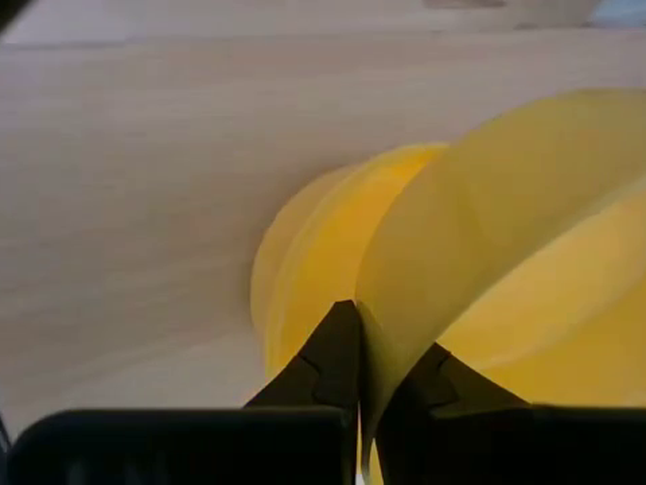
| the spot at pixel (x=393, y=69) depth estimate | 176 millimetres. |
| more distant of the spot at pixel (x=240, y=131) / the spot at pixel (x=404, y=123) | The spot at pixel (x=404, y=123). |
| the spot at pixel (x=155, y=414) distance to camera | 35 millimetres. |
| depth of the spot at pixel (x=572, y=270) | 132 millimetres. |
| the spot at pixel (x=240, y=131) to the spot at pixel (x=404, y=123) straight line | 72 millimetres. |
